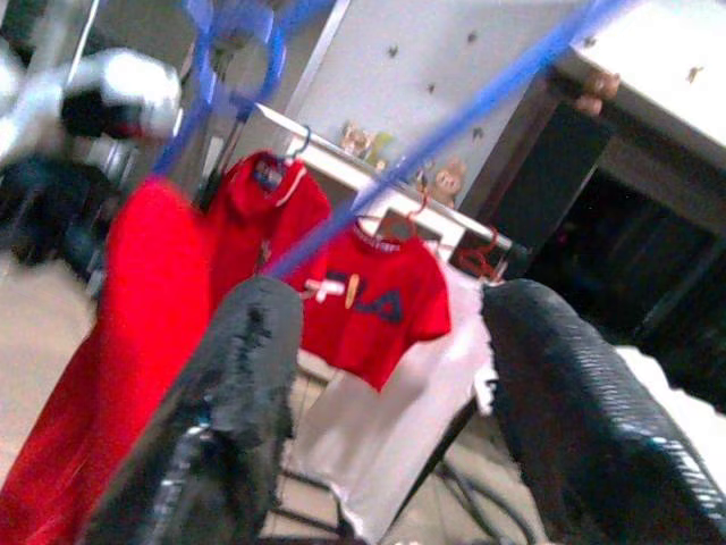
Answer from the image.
distance from camera to pixel (271,199)? Answer in a sentence. Answer: The depth is 932 millimeters.
Does the camera see pixel (252,313) from a shorter distance than pixel (389,316)? Reply YES or NO. Answer: YES.
Say the depth of pixel (456,279). Answer in a sentence. Answer: I'd say 1028 millimeters.
Give me the direct distance from pixel (252,313) to pixel (307,480). Tell me briefly. Answer: Around 1199 millimeters.
Which is farther from the spot the photo was taken from, pixel (397,317) or pixel (307,480)? Answer in a sentence. Answer: Pixel (307,480) is more distant.
